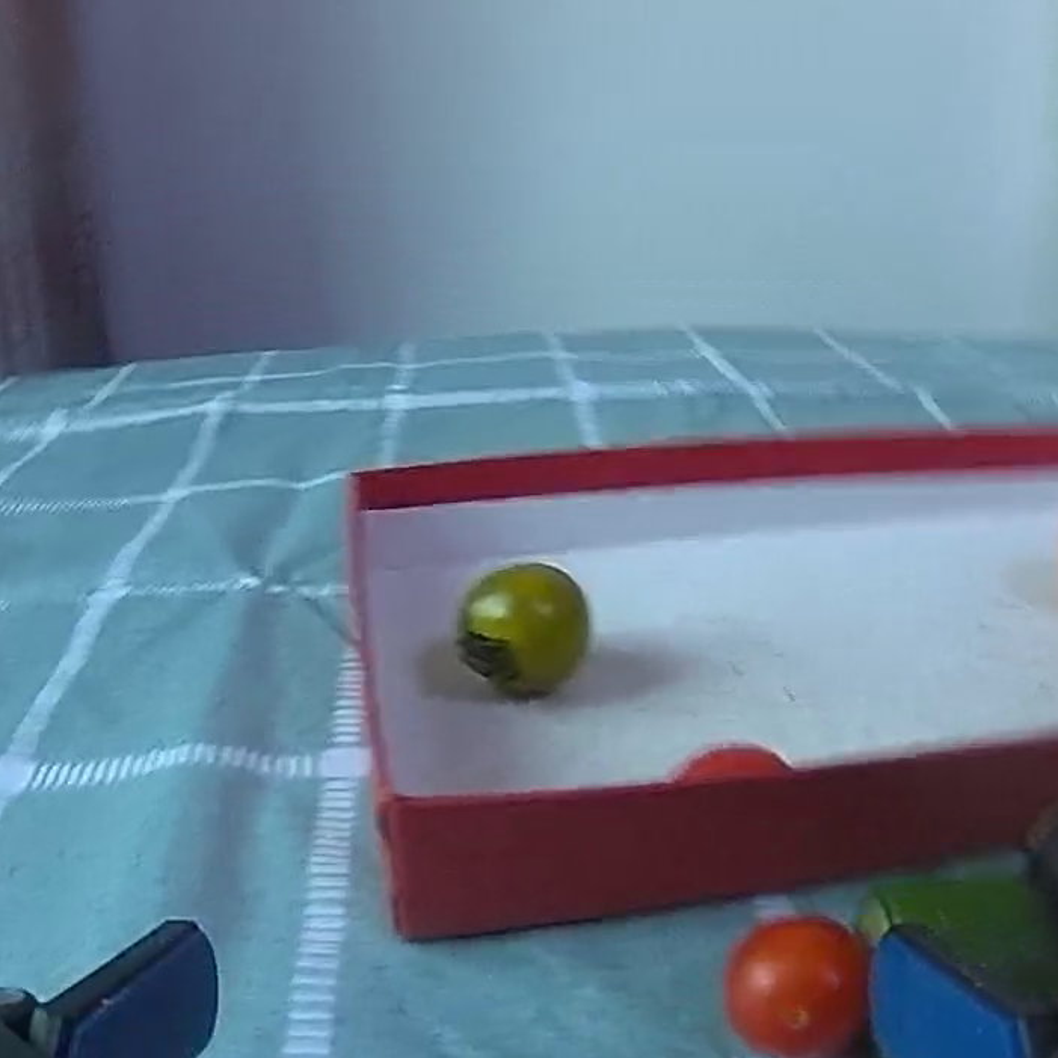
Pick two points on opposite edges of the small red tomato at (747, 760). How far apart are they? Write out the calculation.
True span: about 2.0 cm
Edge pixels: (683, 765), (783, 758)
Span in pixels = sqrt((783 - 683)^2 + (765 - 758)^2) = 100 px
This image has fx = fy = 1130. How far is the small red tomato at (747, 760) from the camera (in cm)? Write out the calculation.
Depth = focal length * true span / span in pixels = 1130 * 2.0 / 100 = 22.6 cm
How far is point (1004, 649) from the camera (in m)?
0.312
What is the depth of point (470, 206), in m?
1.173
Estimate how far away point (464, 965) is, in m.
0.208
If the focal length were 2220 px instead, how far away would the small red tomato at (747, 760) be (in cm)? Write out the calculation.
Depth = focal length * true span / span in pixels = 2220 * 2.0 / 100 = 44.4 cm
